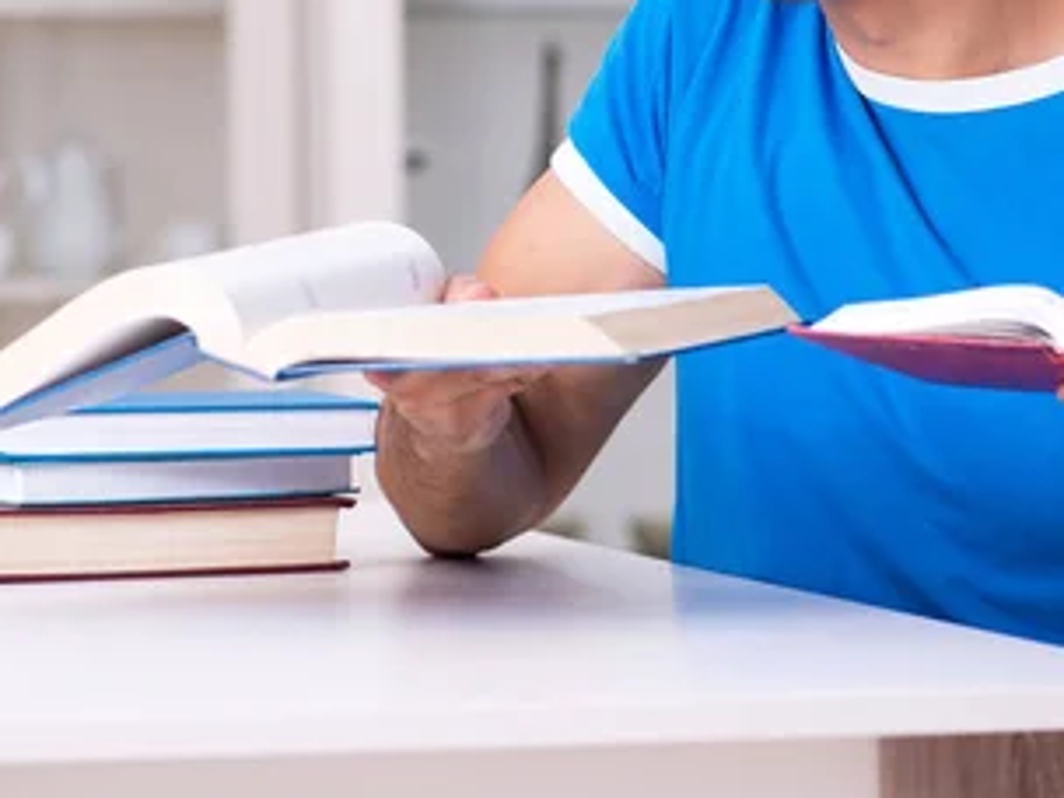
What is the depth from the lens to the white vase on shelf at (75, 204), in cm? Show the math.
Opposite edges: (68, 142), (68, 282)
Physical size parallel to the image plane: about 12.7 cm
Apparent size = 282 - 142 = 140 px
Focal length: about 5090 px
Distance from the camera = focal length * physical size / apparent size = 5090 * 12.7 / 140 = 461.7 cm
